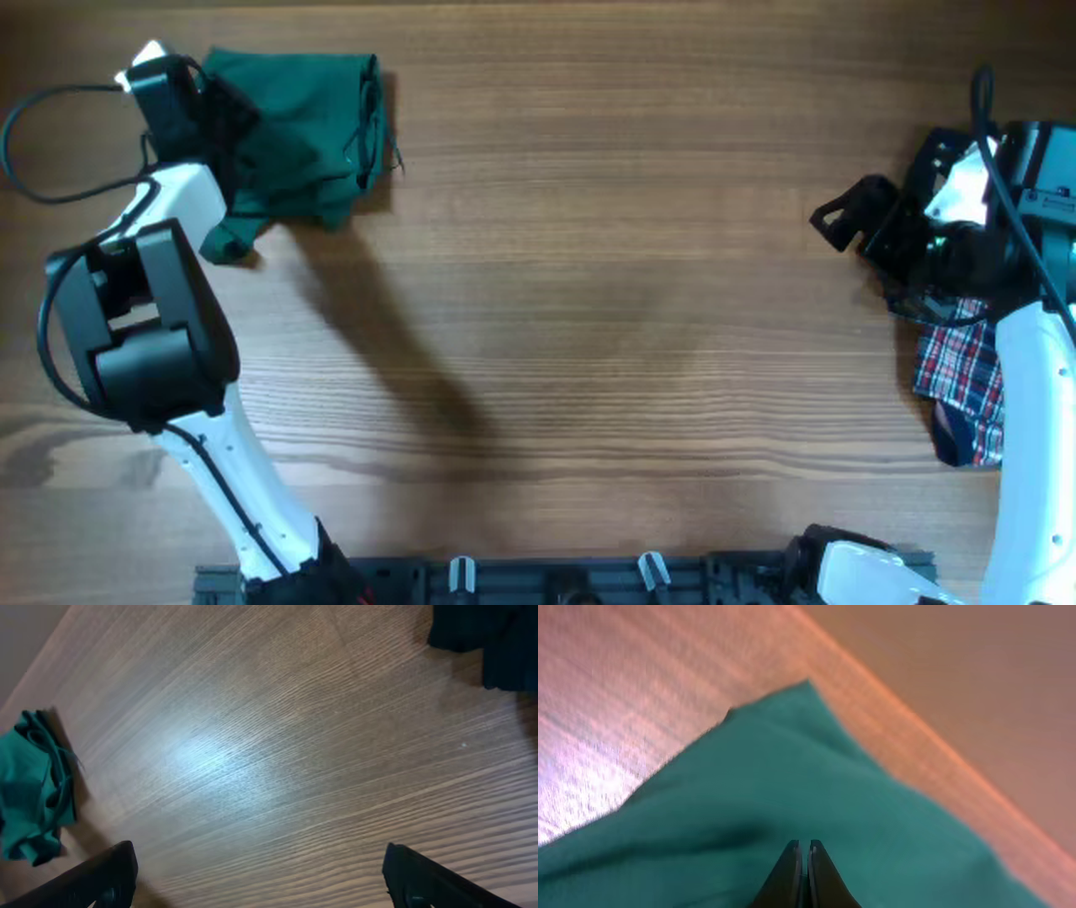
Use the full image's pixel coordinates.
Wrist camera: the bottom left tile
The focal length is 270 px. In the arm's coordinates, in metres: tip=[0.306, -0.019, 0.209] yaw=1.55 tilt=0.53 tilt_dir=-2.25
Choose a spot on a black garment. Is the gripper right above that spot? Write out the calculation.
Black garment: at (488, 639)
Spot straight below the gripper: (354, 767)
Error right in the picture ≈ 0.099 m
Error up in the picture ≈ 0.110 m
Picture right, in the arm's axes = (cos(yaw), sin(yaw)) = (cos(1.55), sin(1.55)) = (0.021, 1.000)
Picture up, in the arm's axes = (-sin(yaw), cos(yaw)) = (-1.000, 0.021)
Move = error right · picture right + error up · picture up = 0.099 · (0.021, 1.000) + 0.110 · (-1.000, 0.021) = (-0.108, 0.101) m
Target = tip + move = (0.306, -0.019) + (-0.108, 0.101) = (0.198, 0.082) m
Length of the move = √((-0.108)² + 0.101²) = 0.148 m
Lined up (within 0.02 m)? 0.148 ≥ 0.02, so no
